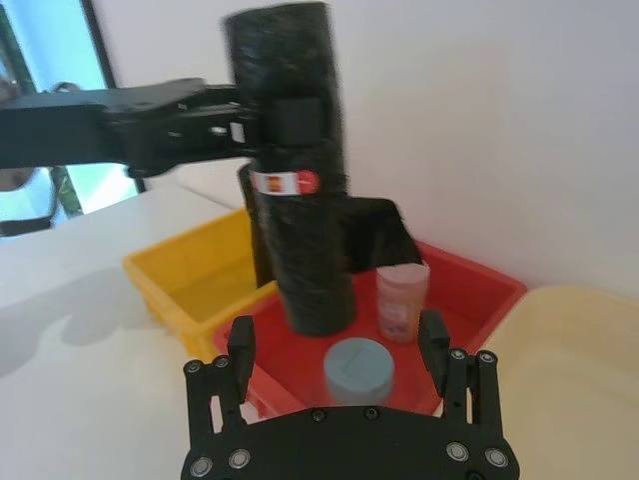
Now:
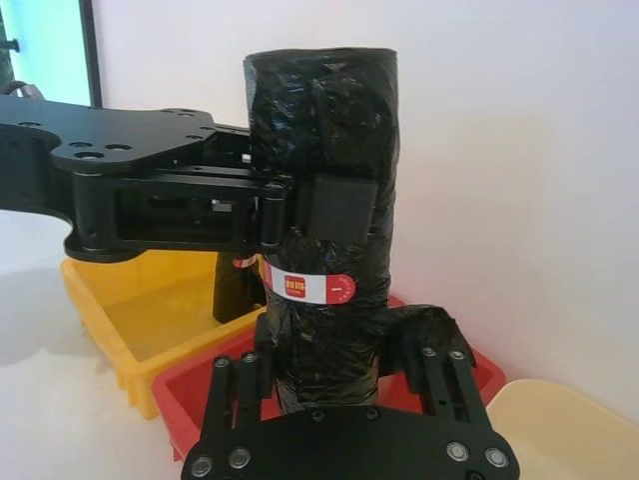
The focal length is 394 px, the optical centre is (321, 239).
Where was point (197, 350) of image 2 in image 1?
[244, 306]
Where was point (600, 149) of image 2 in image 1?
[570, 58]
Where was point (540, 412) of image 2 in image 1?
[563, 316]
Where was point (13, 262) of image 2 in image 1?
[82, 270]
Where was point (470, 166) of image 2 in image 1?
[459, 102]
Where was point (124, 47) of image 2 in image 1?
[136, 67]
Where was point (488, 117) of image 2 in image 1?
[465, 53]
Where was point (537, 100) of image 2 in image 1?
[505, 26]
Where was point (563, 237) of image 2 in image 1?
[554, 149]
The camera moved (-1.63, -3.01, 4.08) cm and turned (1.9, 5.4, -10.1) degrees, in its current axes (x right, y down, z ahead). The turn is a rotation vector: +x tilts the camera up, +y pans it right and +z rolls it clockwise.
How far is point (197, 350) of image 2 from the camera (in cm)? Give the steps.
Same point in image 1: (244, 306)
Lens distortion: small
Corrected for the turn = (244, 306) rotated by (-1.9, -5.4, 10.1) degrees = (192, 303)
Parallax in y = 303 - 350 = -47 px
Pixels from centre = 303 - 239 = 64 px
Depth = (focal length * move down - pixels from centre * move ahead) / parallax = (394 * (-3.01) - 64 * 4.08) / (-47) = (-1185.94 - 261.12) / (-47) = -1447.06 / (-47) = 30.8 cm
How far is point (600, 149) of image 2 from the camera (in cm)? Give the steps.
Same point in image 1: (570, 58)
Lens distortion: small
Corrected for the turn = (570, 58) rotated by (-1.9, -5.4, 10.1) degrees = (543, 123)
Parallax in x = 543 - 600 = -57 px
Pixels from centre = 543 - 321 = 222 px
Depth = (focal length * move right - pixels from centre * move ahead) / parallax = (394 * (-1.63) - 222 * 4.08) / (-57) = (-642.22 - 905.76) / (-57) = -1547.98 / (-57) = 27.2 cm
